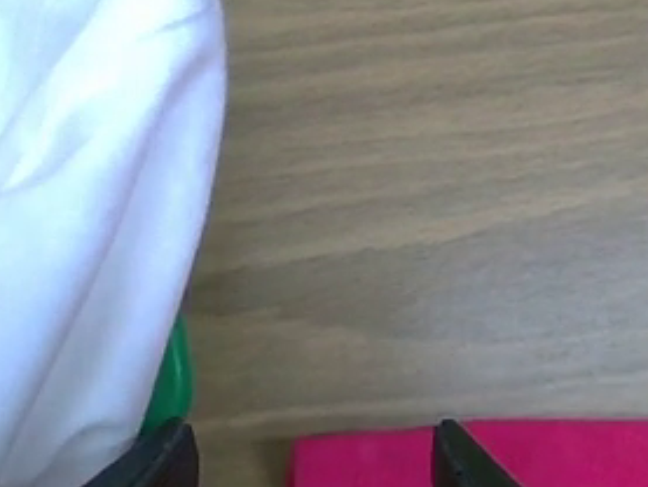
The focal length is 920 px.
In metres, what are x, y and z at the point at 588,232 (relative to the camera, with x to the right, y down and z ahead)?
(0.066, -0.002, 0.229)

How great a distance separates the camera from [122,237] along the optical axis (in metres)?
0.132

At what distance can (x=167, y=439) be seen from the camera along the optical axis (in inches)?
5.23

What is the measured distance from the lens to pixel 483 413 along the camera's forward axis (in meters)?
0.220

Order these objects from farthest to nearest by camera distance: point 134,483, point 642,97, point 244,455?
1. point 642,97
2. point 244,455
3. point 134,483

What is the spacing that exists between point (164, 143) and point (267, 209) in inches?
3.46

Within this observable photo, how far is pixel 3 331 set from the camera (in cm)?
11.9

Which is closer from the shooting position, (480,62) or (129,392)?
(129,392)

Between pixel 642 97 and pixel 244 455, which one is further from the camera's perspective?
pixel 642 97

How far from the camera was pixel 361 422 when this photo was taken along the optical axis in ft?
0.711

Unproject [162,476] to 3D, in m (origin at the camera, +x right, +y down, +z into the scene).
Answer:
(-0.022, 0.032, 0.122)

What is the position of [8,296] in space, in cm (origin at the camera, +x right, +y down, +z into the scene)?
(-4.1, 0.7, 12.0)

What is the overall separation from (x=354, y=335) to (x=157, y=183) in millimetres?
95

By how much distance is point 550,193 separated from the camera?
0.229 metres

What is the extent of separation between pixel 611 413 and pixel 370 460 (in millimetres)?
62

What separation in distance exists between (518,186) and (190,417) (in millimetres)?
98

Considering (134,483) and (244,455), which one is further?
(244,455)

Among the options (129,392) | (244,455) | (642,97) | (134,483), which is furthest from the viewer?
(642,97)

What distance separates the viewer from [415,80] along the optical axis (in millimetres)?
230

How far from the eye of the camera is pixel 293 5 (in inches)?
9.05

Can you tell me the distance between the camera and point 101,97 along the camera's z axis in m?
0.128

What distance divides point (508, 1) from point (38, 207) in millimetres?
151
